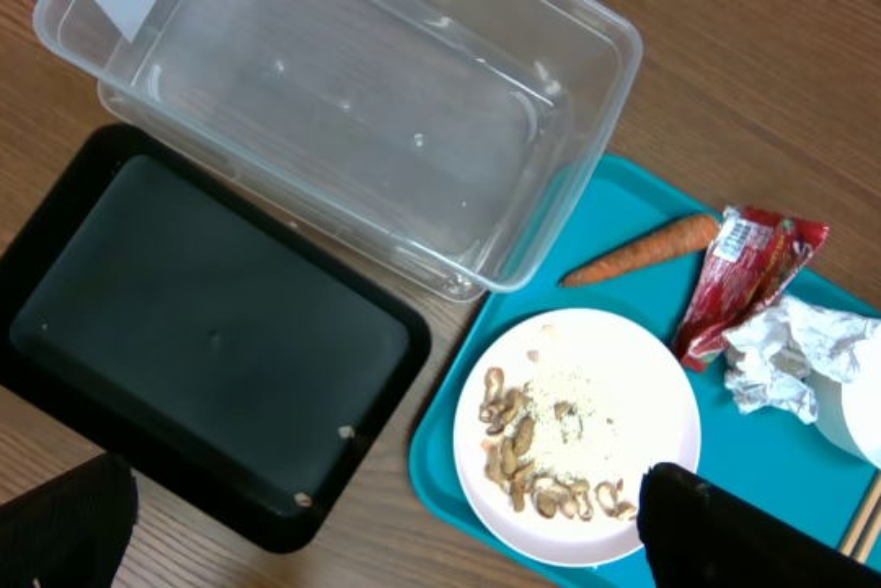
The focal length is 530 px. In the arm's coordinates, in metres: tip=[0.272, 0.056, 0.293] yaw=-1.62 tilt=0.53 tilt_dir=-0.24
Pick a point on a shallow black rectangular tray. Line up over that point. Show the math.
Shallow black rectangular tray: pixel (194, 337)
Going straight down, the gripper lands at: (343, 367)
Gap right in the image ≈ -0.107 m
Gap up in the image ≈ 0.021 m
Image right, in the arm's axes = (cos(yaw), sin(yaw)) = (cos(-1.62), sin(-1.62)) = (-0.049, -0.999)
Image up, in the arm's axes = (-sin(yaw), cos(yaw)) = (0.999, -0.049)
Move = gap right × image right + gap up × image up = -0.107 × (-0.049, -0.999) + 0.021 × (0.999, -0.049) = (0.026, 0.106) m
New position = tip + move = (0.272, 0.056) + (0.026, 0.106) = (0.298, 0.162) m
Distance to move = √(0.026² + 0.106²) = 0.109 m
Lined up already (within 0.02 m)? 0.109 ≥ 0.02, so no
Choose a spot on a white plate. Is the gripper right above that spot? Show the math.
White plate: pixel (604, 348)
Going straight down, the gripper lands at: (343, 367)
Gap right in the image ≈ 0.196 m
Gap up in the image ≈ 0.015 m
Image right, in the arm's axes = (cos(yaw), sin(yaw)) = (cos(-1.62), sin(-1.62)) = (-0.049, -0.999)
Image up, in the arm's axes = (-sin(yaw), cos(yaw)) = (0.999, -0.049)
Move = gap right × image right + gap up × image up = 0.196 × (-0.049, -0.999) + 0.015 × (0.999, -0.049) = (0.005, -0.197) m
New position = tip + move = (0.272, 0.056) + (0.005, -0.197) = (0.277, -0.141) m
Distance to move = √(0.005² + (-0.197)²) = 0.197 m
Lined up (within 0.02 m)? 0.197 ≥ 0.02, so no
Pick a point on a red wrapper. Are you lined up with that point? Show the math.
Red wrapper: pixel (767, 244)
Going straight down, the gripper lands at: (343, 367)
Gap right in the image ≈ 0.316 m
Gap up in the image ≈ 0.094 m
Image right, in the arm's axes = (cos(yaw), sin(yaw)) = (cos(-1.62), sin(-1.62)) = (-0.049, -0.999)
Image up, in the arm's axes = (-sin(yaw), cos(yaw)) = (0.999, -0.049)
Move = gap right × image right + gap up × image up = 0.316 × (-0.049, -0.999) + 0.094 × (0.999, -0.049) = (0.078, -0.320) m
New position = tip + move = (0.272, 0.056) + (0.078, -0.320) = (0.350, -0.264) m
Distance to move = √(0.078² + (-0.320)²) = 0.329 m
Lined up (within 0.02 m)? 0.329 ≥ 0.02, so no
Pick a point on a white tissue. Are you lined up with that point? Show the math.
White tissue: pixel (800, 337)
Going straight down, the gripper lands at: (343, 367)
Gap right in the image ≈ 0.318 m
Gap up in the image ≈ 0.024 m
Image right, in the arm's axes = (cos(yaw), sin(yaw)) = (cos(-1.62), sin(-1.62)) = (-0.049, -0.999)
Image up, in the arm's axes = (-sin(yaw), cos(yaw)) = (0.999, -0.049)
Move = gap right × image right + gap up × image up = 0.318 × (-0.049, -0.999) + 0.024 × (0.999, -0.049) = (0.008, -0.319) m
New position = tip + move = (0.272, 0.056) + (0.008, -0.319) = (0.280, -0.263) m
Distance to move = √(0.008² + (-0.319)²) = 0.319 m
Lined up (within 0.02 m)? 0.319 ≥ 0.02, so no
